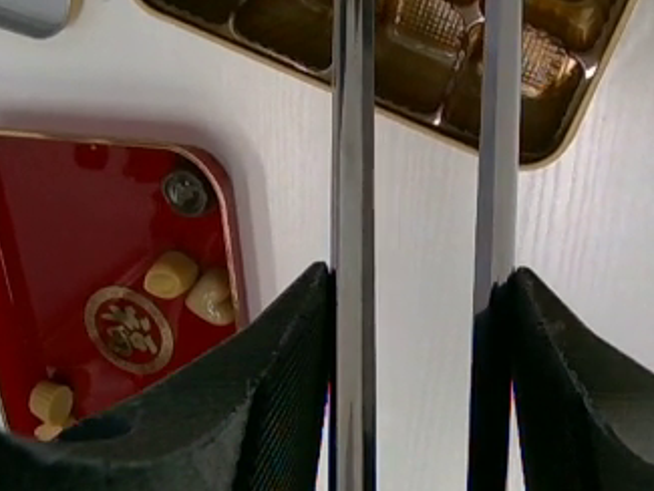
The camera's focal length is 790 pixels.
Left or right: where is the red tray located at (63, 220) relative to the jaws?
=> left
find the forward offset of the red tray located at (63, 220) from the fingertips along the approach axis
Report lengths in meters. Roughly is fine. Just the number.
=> 0.17
